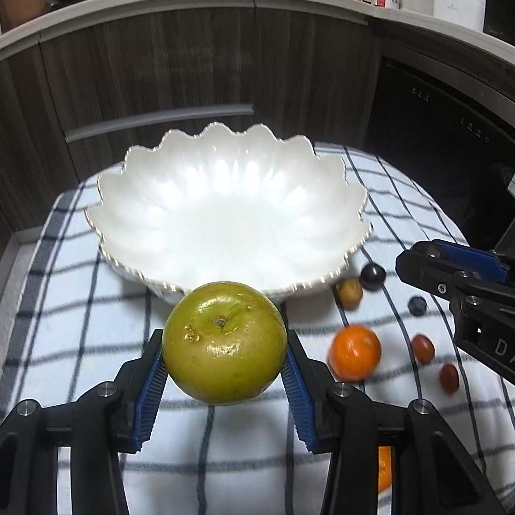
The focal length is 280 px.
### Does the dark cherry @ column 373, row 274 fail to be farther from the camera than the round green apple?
No.

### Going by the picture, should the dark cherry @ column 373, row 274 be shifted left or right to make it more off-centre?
Right.

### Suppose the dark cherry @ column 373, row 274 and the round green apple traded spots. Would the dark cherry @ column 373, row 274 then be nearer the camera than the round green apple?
Yes.

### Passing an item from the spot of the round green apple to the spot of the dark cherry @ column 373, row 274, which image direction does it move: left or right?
Right.

